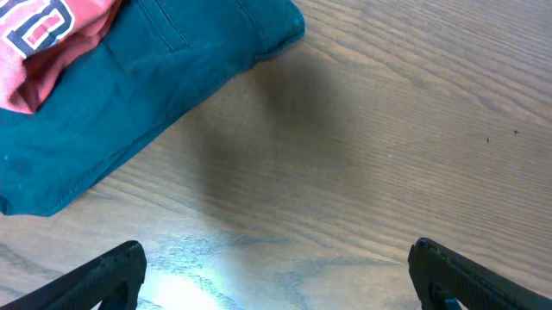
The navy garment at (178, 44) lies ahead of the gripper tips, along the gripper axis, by 15 cm.
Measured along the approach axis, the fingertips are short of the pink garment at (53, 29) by 10 cm.
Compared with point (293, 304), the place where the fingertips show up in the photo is higher.
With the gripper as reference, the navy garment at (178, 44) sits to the left.
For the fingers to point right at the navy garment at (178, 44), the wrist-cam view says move up.
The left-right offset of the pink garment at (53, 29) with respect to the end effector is 13 cm left.
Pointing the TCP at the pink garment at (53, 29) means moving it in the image up.
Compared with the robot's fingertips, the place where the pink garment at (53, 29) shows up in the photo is higher.
